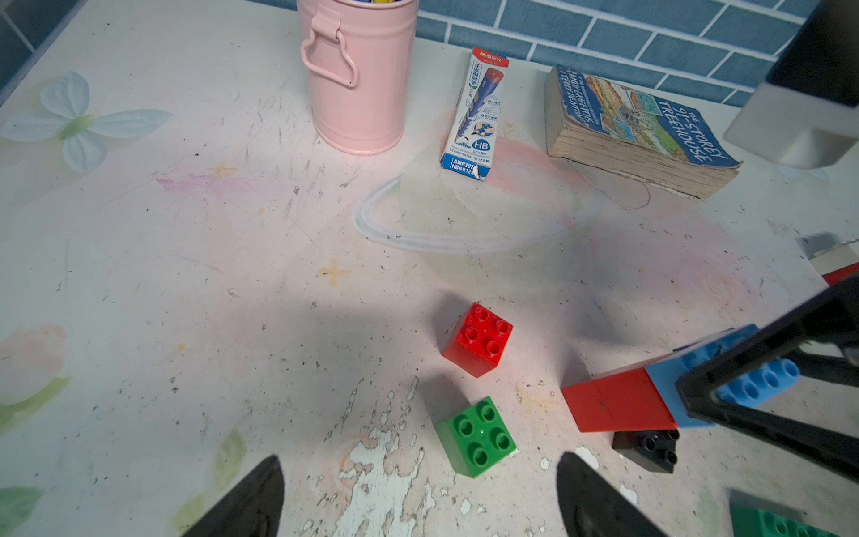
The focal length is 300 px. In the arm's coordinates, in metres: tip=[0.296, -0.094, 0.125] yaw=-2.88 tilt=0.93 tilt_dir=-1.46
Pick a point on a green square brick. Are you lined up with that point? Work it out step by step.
Green square brick: pixel (475, 437)
Going straight down, the gripper lands at: (384, 450)
Gap right in the picture ≈ 0.049 m
Gap up in the picture ≈ 0.006 m
Picture right, in the arm's axes = (cos(yaw), sin(yaw)) = (cos(-2.88), sin(-2.88)) = (-0.966, -0.259)
Picture up, in the arm's axes = (-sin(yaw), cos(yaw)) = (0.259, -0.966)
Move = gap right × picture right + gap up × picture up = 0.049 × (-0.966, -0.259) + 0.006 × (0.259, -0.966) = (-0.046, -0.018) m
New position = tip + move = (0.296, -0.094) + (-0.046, -0.018) = (0.250, -0.112) m
Length of the move = √((-0.046)² + (-0.018)²) = 0.049 m
Lined up (within 0.02 m)? 0.049 ≥ 0.02, so no
